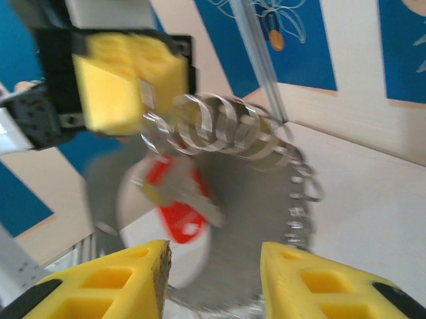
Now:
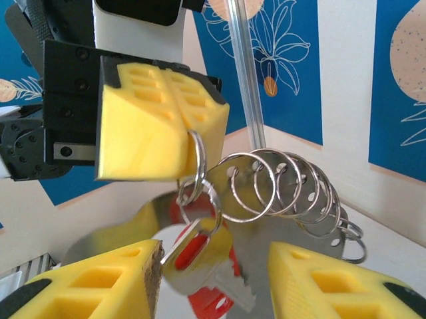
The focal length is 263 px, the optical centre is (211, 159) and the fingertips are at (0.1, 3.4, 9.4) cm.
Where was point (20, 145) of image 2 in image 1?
[30, 115]
